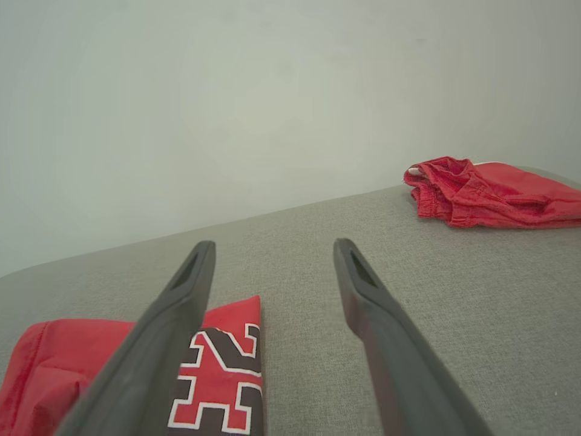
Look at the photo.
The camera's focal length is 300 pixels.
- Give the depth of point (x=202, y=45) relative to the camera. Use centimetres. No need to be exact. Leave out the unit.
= 56
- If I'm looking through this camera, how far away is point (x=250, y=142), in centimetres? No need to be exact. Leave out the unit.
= 62
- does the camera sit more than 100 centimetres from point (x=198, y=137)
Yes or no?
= no
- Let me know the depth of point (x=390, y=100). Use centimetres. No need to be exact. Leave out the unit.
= 58
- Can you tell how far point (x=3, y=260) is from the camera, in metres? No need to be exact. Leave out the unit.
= 0.74
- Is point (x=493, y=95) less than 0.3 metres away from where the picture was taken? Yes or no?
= no
